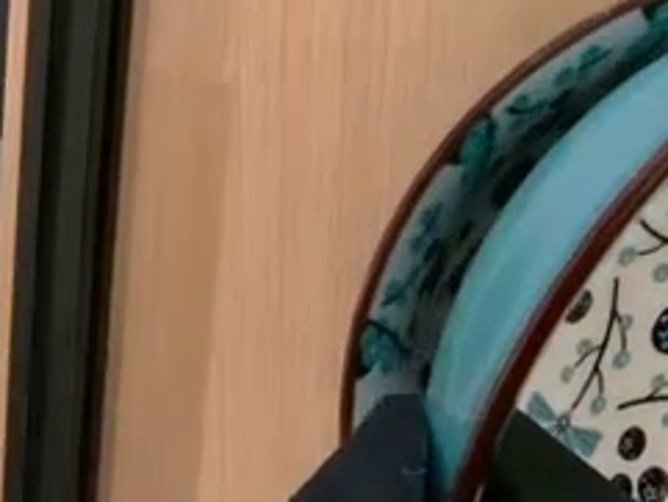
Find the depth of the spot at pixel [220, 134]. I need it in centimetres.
22.4 centimetres
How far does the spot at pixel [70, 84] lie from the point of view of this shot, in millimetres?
213 millimetres
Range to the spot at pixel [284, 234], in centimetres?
22.2 centimetres
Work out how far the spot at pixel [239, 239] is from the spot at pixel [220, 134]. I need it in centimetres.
2.6 centimetres
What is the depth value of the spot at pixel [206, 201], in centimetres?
22.6 centimetres
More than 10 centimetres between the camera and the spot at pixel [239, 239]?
Yes
